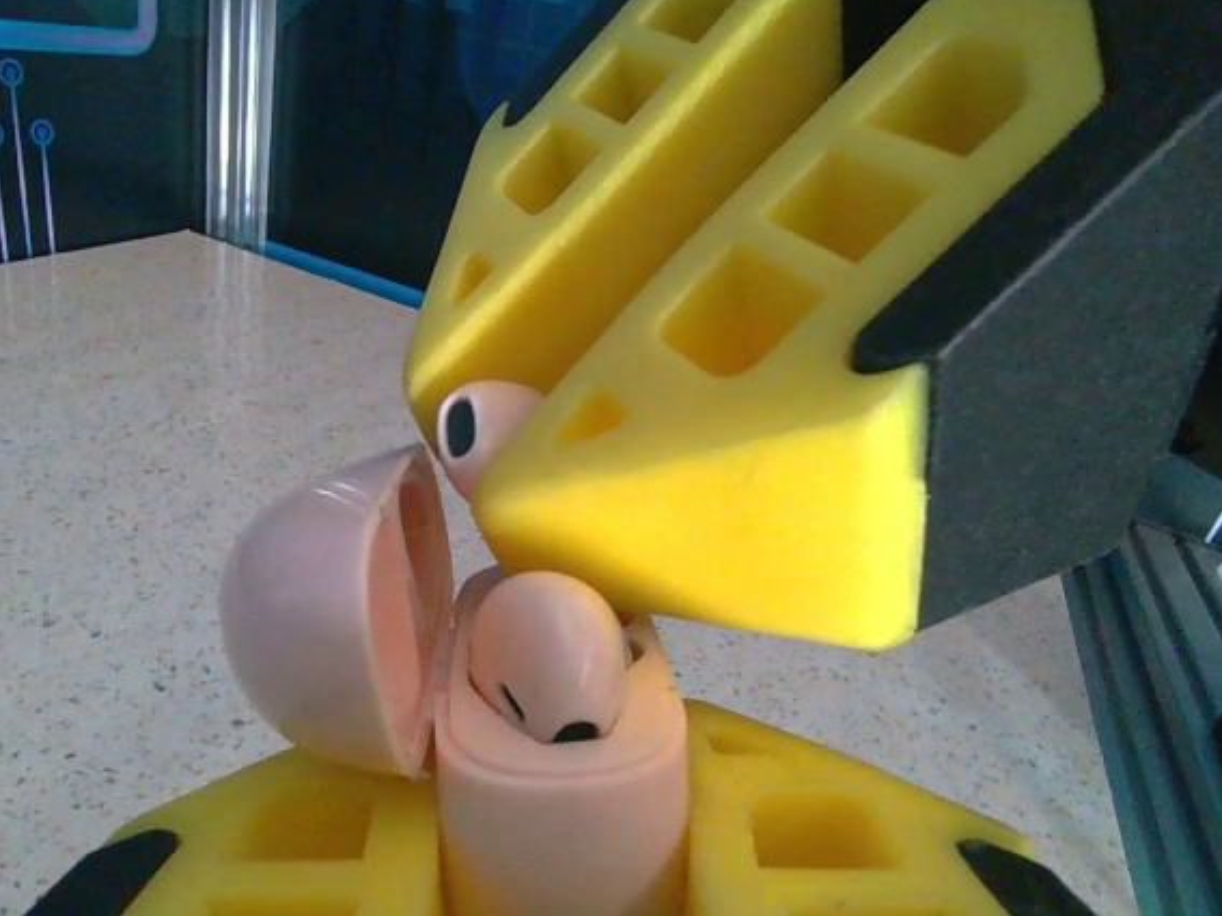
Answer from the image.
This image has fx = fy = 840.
<question>To tow the lid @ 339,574 over to the pink earbud @ 548,654, which way should the robot drag it, left or right?</question>
<answer>right</answer>
<question>Suppose you stand behind the camera facing the same way. Which shoulder, right or left, is the lid farther from?</question>
<answer>right</answer>
